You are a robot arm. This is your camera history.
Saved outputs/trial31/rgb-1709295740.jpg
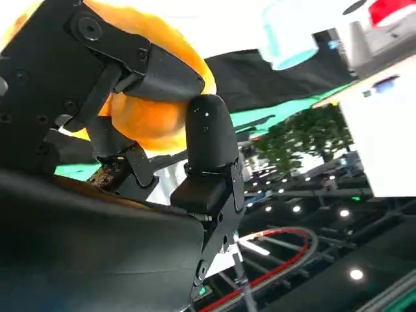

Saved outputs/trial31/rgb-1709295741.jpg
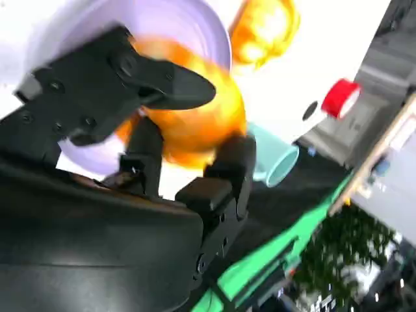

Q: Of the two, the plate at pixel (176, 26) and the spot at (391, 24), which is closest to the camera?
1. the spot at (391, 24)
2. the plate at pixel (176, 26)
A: 2. the plate at pixel (176, 26)
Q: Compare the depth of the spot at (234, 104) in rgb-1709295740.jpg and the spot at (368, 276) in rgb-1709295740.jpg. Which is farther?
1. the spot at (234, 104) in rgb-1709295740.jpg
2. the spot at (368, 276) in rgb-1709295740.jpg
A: 2. the spot at (368, 276) in rgb-1709295740.jpg
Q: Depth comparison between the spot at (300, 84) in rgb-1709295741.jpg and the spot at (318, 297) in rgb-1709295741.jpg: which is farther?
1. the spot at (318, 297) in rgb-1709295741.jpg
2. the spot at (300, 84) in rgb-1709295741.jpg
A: 1. the spot at (318, 297) in rgb-1709295741.jpg
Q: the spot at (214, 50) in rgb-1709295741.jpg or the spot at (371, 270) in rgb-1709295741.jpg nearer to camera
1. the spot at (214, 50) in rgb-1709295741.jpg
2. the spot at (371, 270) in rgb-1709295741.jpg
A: 1. the spot at (214, 50) in rgb-1709295741.jpg
